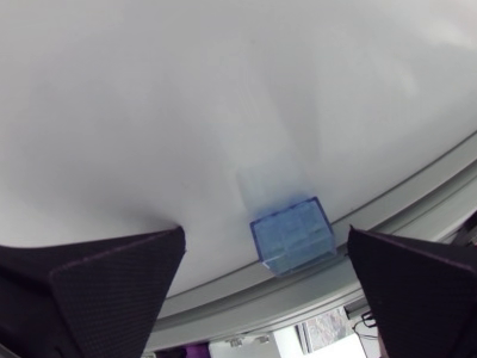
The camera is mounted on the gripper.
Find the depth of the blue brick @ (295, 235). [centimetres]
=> 10.9 centimetres.
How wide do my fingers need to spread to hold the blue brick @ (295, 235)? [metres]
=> 0.032 metres.
